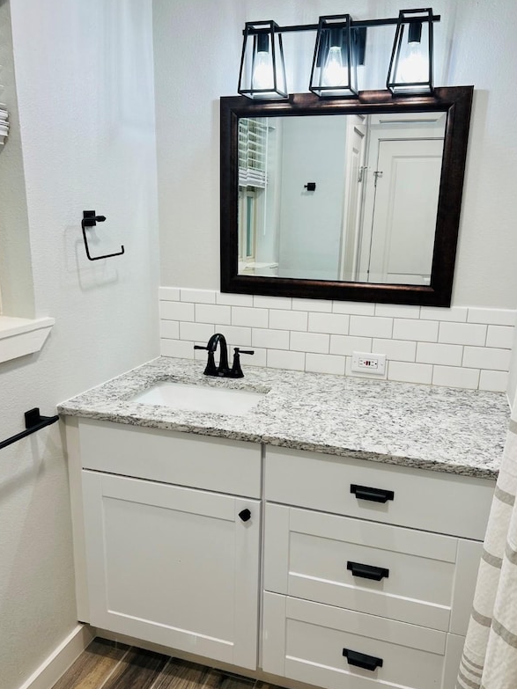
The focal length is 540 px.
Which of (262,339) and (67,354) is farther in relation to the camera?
(262,339)

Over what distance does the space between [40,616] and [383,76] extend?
6.63ft

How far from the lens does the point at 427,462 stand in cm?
135

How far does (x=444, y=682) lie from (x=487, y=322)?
3.64 ft

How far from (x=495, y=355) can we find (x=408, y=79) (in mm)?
949

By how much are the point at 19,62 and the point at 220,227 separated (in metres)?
0.86

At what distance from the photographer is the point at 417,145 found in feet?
5.94

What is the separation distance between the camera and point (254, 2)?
1887 millimetres

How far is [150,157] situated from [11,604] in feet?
5.10

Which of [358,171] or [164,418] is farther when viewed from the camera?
[358,171]

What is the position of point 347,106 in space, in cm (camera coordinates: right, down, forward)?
(30, -80, 184)

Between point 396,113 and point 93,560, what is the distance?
5.82ft

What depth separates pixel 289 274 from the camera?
2030 millimetres

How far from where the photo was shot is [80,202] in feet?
5.51

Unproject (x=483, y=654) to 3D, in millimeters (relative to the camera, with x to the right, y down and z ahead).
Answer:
(463, 637, 1099)

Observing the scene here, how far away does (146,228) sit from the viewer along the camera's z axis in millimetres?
2076

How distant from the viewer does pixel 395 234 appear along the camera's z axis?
187 centimetres

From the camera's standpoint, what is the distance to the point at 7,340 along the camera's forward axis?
142cm

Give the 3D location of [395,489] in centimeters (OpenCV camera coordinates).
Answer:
(36, 38, 141)

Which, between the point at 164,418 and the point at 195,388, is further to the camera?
the point at 195,388

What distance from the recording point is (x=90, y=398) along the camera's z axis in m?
1.73
